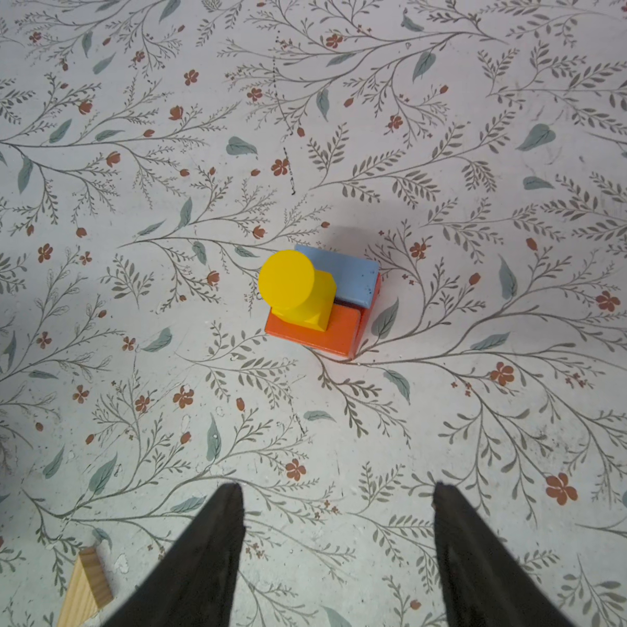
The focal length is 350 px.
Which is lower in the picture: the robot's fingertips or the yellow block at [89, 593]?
The yellow block at [89, 593] is lower in the picture.
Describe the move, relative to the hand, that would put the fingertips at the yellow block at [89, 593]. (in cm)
Head 17.2 cm to the left, 19.2 cm down and 7.4 cm forward.
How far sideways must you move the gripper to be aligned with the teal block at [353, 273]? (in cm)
Approximately 1.4 cm to the right.
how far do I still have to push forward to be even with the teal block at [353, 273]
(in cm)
15.9 cm ahead.
